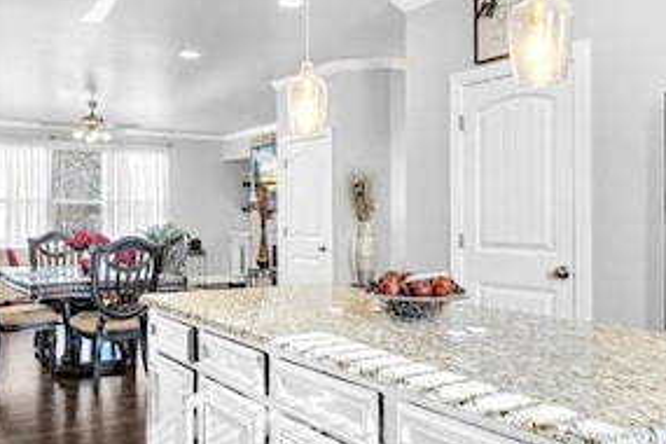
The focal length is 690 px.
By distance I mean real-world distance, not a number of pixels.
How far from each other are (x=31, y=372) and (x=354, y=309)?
3.62m

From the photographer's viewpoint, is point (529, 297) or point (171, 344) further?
point (529, 297)

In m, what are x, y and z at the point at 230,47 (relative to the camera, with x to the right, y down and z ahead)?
(-0.87, -1.45, 5.69)

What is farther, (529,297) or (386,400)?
(529,297)

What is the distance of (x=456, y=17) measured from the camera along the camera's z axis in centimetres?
417

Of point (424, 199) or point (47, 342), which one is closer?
point (424, 199)

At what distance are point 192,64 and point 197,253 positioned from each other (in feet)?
16.7

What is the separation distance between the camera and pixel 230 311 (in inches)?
91.3

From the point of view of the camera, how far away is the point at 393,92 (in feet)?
20.7

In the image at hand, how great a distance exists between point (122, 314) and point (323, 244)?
7.09ft

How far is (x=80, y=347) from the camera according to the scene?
5490mm

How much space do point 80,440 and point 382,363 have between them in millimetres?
2615

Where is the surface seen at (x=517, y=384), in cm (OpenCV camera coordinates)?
(35, 31, 138)

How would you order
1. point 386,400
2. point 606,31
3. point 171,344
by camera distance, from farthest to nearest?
point 606,31 > point 171,344 > point 386,400

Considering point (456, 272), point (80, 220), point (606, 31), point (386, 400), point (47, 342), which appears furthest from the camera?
point (80, 220)

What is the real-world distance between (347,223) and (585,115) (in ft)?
9.84

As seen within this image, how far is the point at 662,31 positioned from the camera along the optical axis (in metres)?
3.19

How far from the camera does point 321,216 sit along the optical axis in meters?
6.27

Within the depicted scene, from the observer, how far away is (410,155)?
180 inches

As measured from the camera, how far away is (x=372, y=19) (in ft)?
16.3

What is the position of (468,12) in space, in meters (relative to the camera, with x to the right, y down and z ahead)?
(0.77, -1.21, 4.09)

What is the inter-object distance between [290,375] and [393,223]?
4.56m

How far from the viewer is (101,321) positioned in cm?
454
